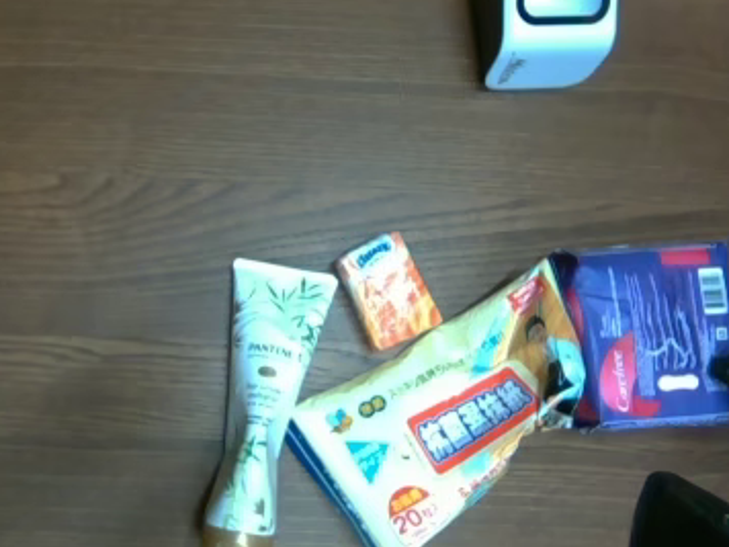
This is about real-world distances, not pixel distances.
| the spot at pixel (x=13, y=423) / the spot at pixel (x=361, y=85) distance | 37.0 centimetres |
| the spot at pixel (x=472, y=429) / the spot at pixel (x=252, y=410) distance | 14.8 centimetres |
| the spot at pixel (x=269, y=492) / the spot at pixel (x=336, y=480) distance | 5.2 centimetres |
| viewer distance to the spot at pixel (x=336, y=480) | 45.9 centimetres |
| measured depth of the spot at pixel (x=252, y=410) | 43.5 centimetres |
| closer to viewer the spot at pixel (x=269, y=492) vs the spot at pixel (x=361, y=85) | the spot at pixel (x=269, y=492) |
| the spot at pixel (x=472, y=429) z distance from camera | 46.3 centimetres |
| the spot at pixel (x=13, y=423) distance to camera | 43.9 centimetres |
